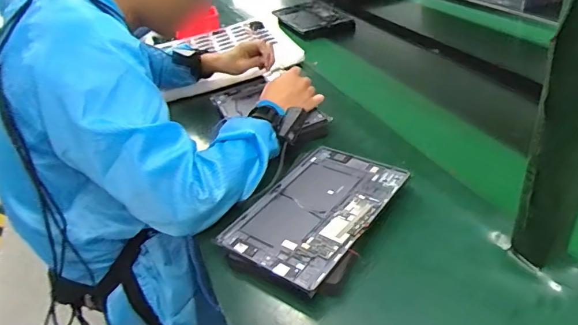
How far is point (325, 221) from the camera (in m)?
0.630
